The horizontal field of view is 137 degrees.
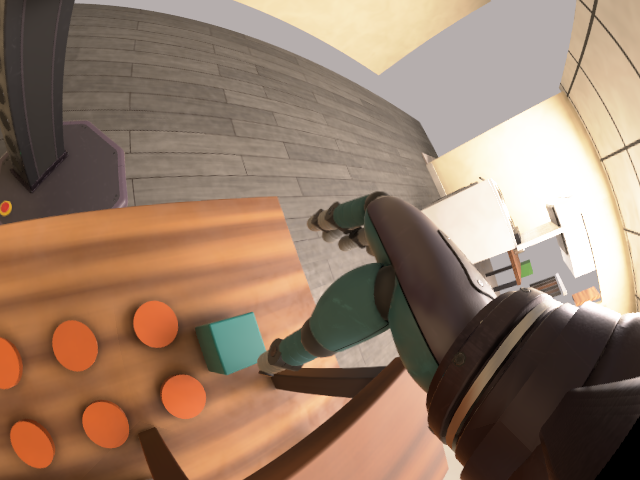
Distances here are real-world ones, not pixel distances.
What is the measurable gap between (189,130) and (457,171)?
3.707 m

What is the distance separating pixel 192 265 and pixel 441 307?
243 mm

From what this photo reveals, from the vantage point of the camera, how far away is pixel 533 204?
114.40 inches

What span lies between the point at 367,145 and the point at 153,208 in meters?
2.643

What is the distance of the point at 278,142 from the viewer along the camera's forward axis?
1685 mm

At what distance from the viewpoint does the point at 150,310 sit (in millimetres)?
198

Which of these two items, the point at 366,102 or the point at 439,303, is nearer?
the point at 439,303

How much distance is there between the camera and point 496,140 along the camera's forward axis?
312.1cm

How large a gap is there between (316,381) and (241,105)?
1.769 meters

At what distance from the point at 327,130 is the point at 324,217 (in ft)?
7.205

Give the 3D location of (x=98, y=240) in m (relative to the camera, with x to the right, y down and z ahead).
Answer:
(-0.205, 0.000, 0.189)

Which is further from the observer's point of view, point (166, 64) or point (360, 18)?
point (360, 18)

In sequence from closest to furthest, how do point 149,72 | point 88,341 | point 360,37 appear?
point 88,341
point 149,72
point 360,37

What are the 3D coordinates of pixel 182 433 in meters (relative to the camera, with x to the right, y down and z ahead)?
(-0.126, 0.177, 0.177)

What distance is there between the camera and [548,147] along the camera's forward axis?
260.2 centimetres

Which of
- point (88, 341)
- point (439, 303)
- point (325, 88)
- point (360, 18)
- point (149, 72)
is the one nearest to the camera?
point (439, 303)

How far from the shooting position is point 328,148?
6.808ft

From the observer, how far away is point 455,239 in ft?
8.443

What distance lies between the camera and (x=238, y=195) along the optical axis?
1325 millimetres

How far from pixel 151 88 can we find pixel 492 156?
4.058 metres

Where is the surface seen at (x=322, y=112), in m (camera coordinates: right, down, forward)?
(0.023, -1.159, 2.245)

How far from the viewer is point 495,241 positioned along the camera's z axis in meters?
2.281
